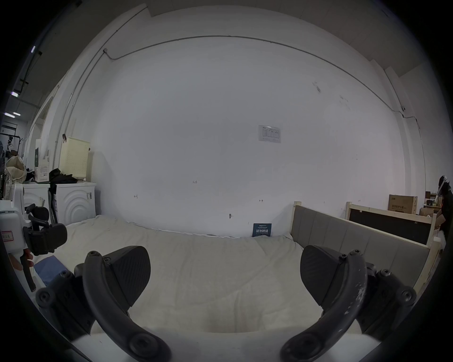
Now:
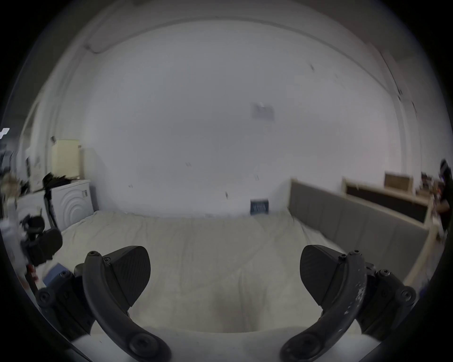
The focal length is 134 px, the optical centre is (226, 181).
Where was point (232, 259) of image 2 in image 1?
[231, 279]
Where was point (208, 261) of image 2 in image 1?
[206, 280]
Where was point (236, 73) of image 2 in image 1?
[248, 96]
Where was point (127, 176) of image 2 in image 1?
[133, 187]
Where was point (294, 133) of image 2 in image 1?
[300, 158]
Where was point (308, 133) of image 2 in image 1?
[314, 158]
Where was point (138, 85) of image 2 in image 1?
[153, 99]
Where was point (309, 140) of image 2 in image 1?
[315, 165]
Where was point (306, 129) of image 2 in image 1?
[312, 154]
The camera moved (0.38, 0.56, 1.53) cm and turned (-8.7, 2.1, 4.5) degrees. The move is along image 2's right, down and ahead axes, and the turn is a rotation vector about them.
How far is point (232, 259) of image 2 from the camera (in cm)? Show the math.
Same point in image 1: (231, 279)
Lens distortion: too large to triangulate
Depth ≈ 57.6 cm
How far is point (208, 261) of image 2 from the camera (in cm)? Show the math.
Same point in image 1: (206, 280)
Lens distortion: too large to triangulate
Depth ≈ 55.7 cm
